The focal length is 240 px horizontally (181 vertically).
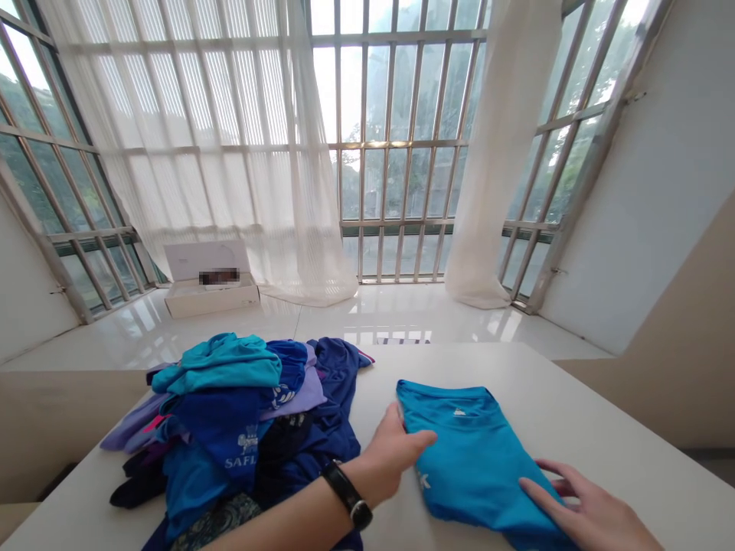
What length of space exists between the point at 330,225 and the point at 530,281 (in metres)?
0.867

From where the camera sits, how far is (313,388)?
439 mm

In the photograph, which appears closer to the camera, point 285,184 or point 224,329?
point 285,184

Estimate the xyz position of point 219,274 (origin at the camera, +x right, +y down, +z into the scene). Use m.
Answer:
(-0.739, -0.005, 1.077)

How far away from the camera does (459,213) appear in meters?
1.121

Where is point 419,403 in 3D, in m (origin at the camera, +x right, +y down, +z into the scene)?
(0.089, 0.306, 0.451)

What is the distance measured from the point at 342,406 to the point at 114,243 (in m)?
1.360

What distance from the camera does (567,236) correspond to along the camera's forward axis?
2.892ft

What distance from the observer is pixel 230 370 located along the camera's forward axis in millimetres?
349

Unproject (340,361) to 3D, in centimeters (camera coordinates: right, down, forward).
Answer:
(-7.1, 27.5, 57.4)

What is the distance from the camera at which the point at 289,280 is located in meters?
1.135

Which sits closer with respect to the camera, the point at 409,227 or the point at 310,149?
the point at 310,149

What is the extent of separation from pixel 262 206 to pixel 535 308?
1.240 meters

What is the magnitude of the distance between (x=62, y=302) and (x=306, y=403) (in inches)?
43.90

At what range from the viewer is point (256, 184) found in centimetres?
96.0

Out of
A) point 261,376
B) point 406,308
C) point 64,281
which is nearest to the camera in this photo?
point 261,376

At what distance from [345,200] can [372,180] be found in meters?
0.165

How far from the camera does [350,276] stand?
117.7 centimetres

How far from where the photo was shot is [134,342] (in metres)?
1.063

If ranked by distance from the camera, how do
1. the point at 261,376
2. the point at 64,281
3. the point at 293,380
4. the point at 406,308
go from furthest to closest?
the point at 406,308
the point at 64,281
the point at 293,380
the point at 261,376

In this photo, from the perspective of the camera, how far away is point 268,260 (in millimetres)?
1122

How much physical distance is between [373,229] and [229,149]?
2.514 ft

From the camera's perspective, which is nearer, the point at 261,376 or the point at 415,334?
the point at 261,376
